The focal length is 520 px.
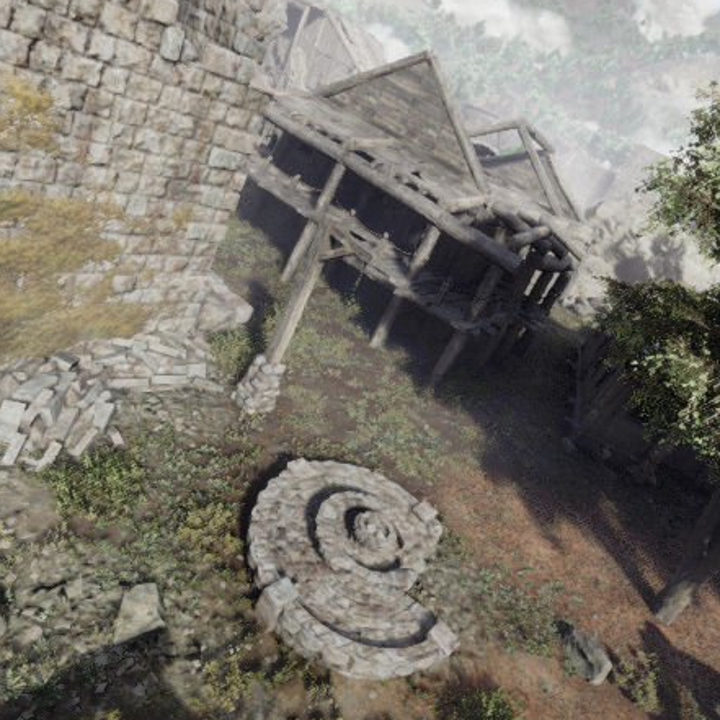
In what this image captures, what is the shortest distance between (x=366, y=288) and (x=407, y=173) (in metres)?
4.90

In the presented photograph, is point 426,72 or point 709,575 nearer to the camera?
point 709,575

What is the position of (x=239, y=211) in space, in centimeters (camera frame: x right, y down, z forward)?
(-530, -663, 2307)

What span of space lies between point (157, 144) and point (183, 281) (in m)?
3.25

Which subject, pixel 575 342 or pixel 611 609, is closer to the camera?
pixel 611 609

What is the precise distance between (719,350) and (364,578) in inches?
297

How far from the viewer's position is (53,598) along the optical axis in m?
7.35

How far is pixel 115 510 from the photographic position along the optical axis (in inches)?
337

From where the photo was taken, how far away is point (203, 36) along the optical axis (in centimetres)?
1080

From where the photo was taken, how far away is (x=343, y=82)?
19545 millimetres

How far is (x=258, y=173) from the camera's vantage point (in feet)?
62.6

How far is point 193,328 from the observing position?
13353 millimetres

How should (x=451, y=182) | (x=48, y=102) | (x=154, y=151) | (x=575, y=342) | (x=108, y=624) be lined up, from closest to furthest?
(x=108, y=624)
(x=48, y=102)
(x=154, y=151)
(x=451, y=182)
(x=575, y=342)

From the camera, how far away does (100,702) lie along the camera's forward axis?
657cm

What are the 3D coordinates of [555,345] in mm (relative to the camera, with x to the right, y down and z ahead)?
(9496, -758, 24802)

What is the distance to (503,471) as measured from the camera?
45.9ft

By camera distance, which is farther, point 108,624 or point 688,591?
point 688,591

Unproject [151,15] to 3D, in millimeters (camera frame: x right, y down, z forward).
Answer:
(-3211, -5332, 7937)

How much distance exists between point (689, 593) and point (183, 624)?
10.00 metres

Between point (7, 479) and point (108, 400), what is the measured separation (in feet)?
7.50

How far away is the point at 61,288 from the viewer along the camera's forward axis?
990cm

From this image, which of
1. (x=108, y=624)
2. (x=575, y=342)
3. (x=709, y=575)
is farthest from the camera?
(x=575, y=342)

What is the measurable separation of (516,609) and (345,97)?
18.2m
